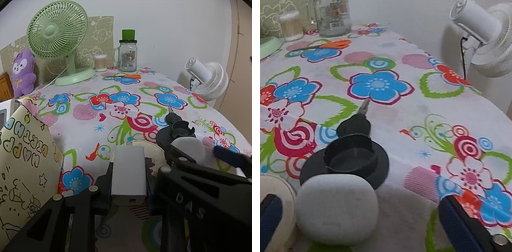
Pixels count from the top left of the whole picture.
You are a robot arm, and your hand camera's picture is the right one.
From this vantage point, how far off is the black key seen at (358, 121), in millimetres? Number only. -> 187
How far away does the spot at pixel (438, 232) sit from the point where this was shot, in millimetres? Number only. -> 115
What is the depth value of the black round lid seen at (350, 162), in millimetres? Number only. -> 144
